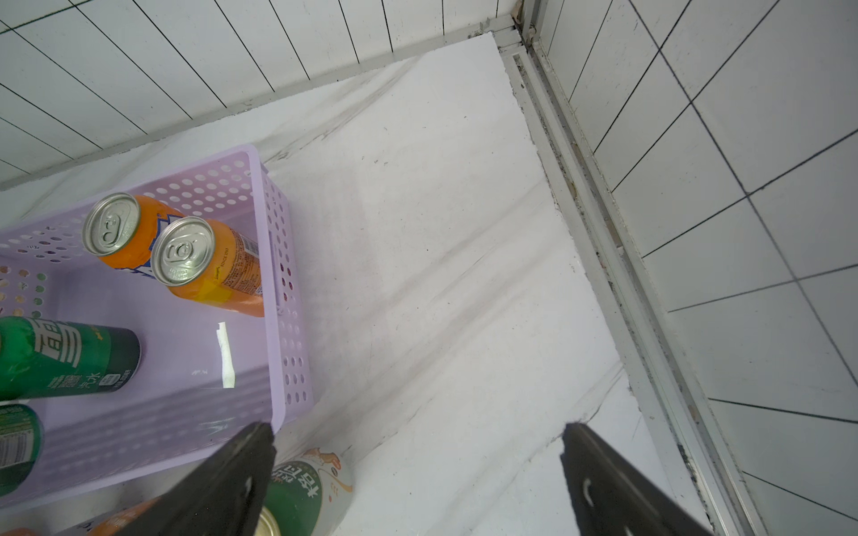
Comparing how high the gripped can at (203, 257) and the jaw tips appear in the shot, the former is higher.
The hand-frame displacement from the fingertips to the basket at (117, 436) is 31.8 cm left, 20.1 cm down and 14.3 cm forward.
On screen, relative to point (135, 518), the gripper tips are higher.
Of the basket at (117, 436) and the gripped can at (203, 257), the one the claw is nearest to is the gripped can.
